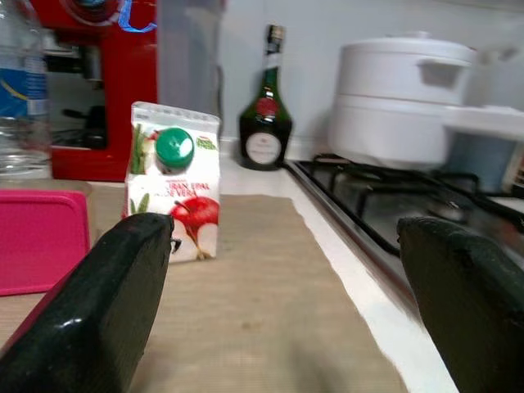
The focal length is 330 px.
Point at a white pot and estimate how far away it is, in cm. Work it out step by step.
Pixel: (402, 94)
Edges: (337, 87), (454, 108)
Apparent size = √((454 - 337)² + (108 - 87)²) = 119 px
Physical size ≈ 16.4 cm
Depth = focal length · physical size / apparent size = 330 · 16.4 / 119 = 45.5 cm
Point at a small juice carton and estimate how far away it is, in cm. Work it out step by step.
Pixel: (173, 191)
Edges: (125, 181), (219, 181)
Apparent size = 219 - 125 = 94 px
Physical size ≈ 6.6 cm
Depth = focal length · physical size / apparent size = 330 · 6.6 / 94 = 23.2 cm
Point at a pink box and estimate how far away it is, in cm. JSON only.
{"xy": [41, 237], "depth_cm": 19.5}
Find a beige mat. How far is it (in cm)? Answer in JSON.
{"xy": [254, 303], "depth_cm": 21.4}
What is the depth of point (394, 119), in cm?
44.9
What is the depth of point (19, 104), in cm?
25.2
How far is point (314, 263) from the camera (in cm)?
27.3
